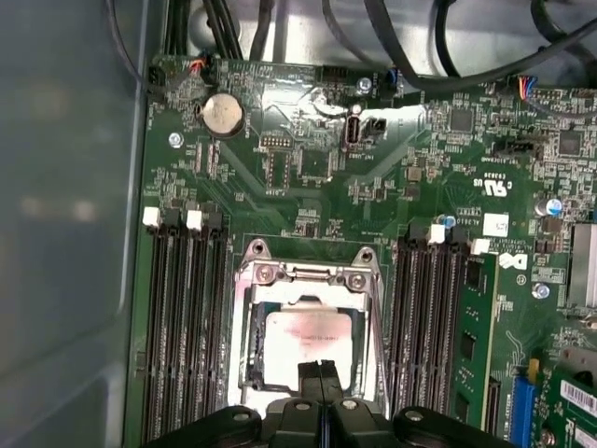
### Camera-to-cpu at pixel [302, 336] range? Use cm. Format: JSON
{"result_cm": 18.2}

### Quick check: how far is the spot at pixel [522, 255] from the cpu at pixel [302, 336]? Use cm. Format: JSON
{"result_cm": 12.2}

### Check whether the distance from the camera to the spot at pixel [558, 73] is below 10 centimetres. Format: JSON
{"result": false}

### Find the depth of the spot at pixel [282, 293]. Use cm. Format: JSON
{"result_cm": 18.4}

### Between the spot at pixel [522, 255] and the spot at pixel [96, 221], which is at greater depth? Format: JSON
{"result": "spot at pixel [522, 255]"}

